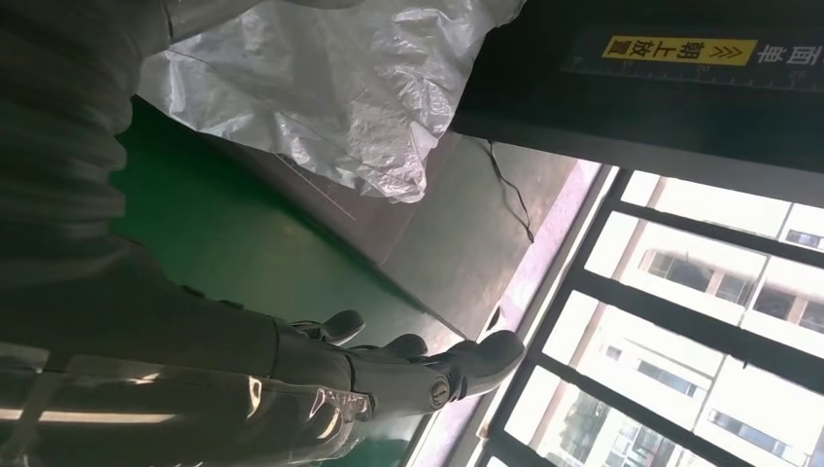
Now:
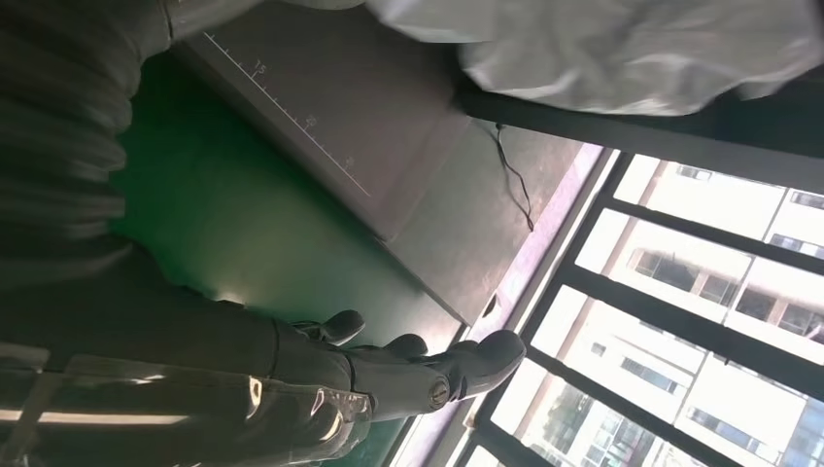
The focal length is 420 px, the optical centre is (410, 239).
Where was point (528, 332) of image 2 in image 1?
[539, 338]
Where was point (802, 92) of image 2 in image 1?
[787, 105]
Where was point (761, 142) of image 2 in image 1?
[747, 157]
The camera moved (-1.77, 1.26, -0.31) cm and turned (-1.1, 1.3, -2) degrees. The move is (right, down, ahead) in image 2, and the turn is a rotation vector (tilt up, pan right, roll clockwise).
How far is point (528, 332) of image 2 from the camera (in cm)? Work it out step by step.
Match in image 1: (539, 338)
Lens distortion: small
Corrected for the turn = (539, 338) rotated by (1.1, -1.3, 2) degrees = (525, 333)
Shift in x = 525 − 528 = -3 px, too small to triangulate
Estimated depth ≈ 256.9 cm
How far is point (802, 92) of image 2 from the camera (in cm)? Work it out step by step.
Match in image 1: (787, 105)
Lens distortion: small
Corrected for the turn = (787, 105) rotated by (1.1, -1.3, 2) degrees = (777, 112)
Shift in x = 777 − 802 = -25 px
Pixels from centre = 777 − 410 = 367 px
Depth = (focal length × move right − pixels from centre × move ahead) / shift = (420 × (-1.77) − 367 × (-0.31)) / (-25) = (-743.4 − (-113.77)) / (-25) = -629.63 / (-25) = 25.2 cm
